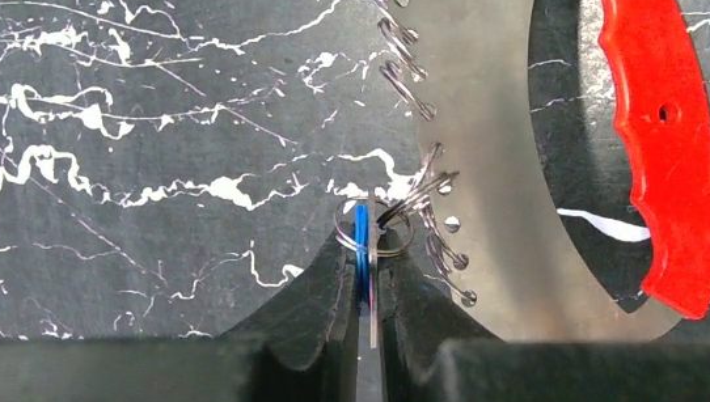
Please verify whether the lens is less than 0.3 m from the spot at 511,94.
Yes
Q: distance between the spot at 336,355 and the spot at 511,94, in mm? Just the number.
126
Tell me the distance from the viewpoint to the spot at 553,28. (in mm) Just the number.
180
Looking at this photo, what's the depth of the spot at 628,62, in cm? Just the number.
15.7
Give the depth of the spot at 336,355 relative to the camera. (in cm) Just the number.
6.7
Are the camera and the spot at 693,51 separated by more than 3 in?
Yes
